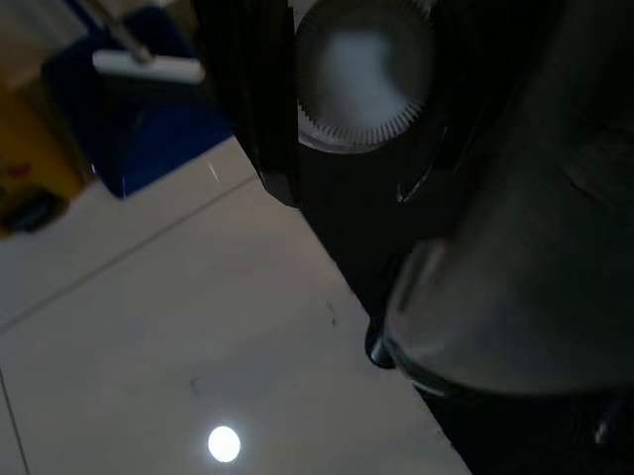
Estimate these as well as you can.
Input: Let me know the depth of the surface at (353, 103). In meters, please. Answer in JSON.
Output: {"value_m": 0.09}
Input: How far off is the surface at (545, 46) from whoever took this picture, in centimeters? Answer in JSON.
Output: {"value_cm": 11}
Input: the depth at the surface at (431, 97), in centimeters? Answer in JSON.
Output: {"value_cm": 9}
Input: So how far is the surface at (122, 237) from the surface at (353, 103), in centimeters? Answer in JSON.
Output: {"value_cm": 69}
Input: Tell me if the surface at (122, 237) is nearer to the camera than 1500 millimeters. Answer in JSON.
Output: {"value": true}
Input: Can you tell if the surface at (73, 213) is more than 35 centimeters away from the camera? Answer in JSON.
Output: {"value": true}
